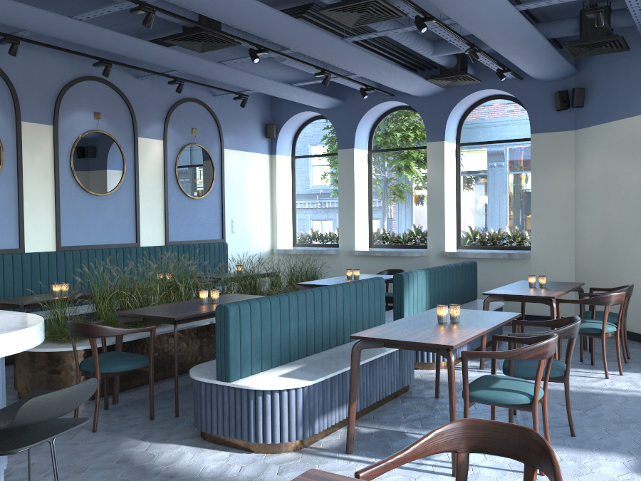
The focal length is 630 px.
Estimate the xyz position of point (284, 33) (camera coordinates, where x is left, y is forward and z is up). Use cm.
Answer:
(36, 642, 210)

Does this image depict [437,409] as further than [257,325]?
Yes

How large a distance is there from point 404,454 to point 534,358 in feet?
5.81

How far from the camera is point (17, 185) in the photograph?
7.36 m

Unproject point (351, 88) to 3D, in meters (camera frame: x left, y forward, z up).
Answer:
(-0.52, 10.48, 2.52)

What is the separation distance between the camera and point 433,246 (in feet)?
32.1

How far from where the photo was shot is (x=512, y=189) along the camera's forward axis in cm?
959

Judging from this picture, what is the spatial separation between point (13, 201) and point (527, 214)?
699 centimetres

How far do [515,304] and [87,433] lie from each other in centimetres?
645

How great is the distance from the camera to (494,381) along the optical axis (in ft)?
12.6

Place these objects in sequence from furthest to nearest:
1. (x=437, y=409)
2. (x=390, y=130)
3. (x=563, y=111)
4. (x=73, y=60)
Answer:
(x=390, y=130) → (x=563, y=111) → (x=73, y=60) → (x=437, y=409)

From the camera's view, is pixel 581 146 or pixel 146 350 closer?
pixel 146 350

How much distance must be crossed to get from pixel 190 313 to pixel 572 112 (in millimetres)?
6198

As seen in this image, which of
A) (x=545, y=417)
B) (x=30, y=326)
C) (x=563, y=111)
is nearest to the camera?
(x=30, y=326)

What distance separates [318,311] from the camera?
4.91 meters

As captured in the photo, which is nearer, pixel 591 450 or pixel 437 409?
pixel 591 450

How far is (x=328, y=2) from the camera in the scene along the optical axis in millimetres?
6060

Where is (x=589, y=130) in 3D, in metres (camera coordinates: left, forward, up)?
(-3.55, 8.29, 1.45)

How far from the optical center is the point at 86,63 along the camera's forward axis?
8.13 metres

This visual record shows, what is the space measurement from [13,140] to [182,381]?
3616 millimetres

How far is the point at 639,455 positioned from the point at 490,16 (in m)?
4.01

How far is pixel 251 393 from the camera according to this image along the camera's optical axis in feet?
13.1

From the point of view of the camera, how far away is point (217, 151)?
1022 centimetres
